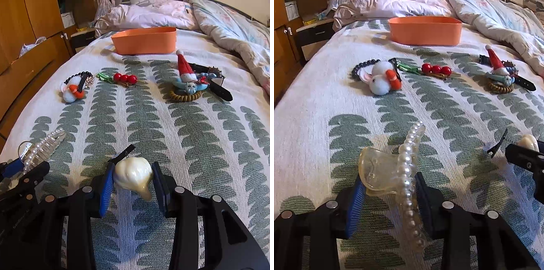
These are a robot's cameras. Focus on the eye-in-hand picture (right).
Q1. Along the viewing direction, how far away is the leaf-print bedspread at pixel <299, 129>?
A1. 0.156 m.

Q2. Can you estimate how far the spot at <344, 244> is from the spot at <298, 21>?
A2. 1.844 m.

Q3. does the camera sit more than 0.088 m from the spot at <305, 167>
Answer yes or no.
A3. Yes.

